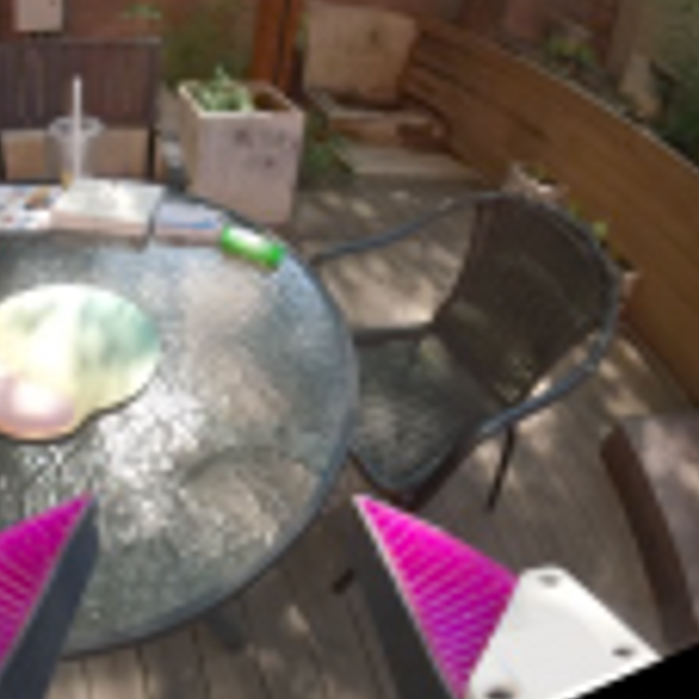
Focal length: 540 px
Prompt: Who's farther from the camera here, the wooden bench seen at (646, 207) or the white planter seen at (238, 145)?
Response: The wooden bench is more distant.

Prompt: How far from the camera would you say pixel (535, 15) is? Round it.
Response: Its depth is about 3.9 m.

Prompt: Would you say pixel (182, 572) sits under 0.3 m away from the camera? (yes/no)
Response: No

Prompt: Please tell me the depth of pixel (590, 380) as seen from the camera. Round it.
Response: About 2.1 m.

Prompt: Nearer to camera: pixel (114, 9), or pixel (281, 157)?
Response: That's pixel (281, 157).

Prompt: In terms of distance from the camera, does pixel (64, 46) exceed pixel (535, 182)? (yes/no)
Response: No

